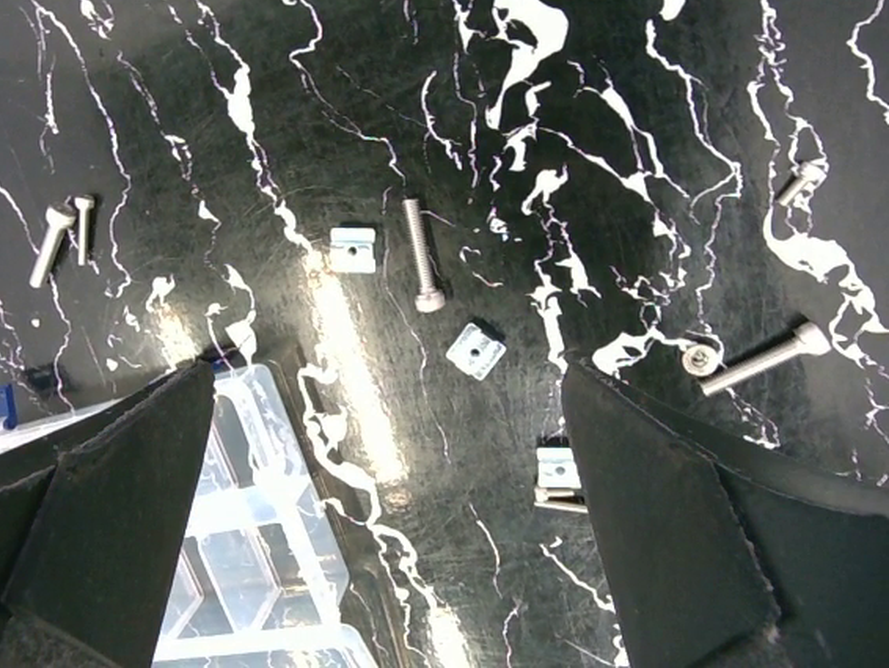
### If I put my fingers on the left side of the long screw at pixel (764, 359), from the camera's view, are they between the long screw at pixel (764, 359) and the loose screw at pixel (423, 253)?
yes

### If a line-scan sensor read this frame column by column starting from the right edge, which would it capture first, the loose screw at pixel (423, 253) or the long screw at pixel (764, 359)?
the long screw

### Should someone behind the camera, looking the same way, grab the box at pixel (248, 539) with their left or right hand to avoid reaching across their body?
left

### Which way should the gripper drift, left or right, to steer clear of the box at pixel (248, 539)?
right

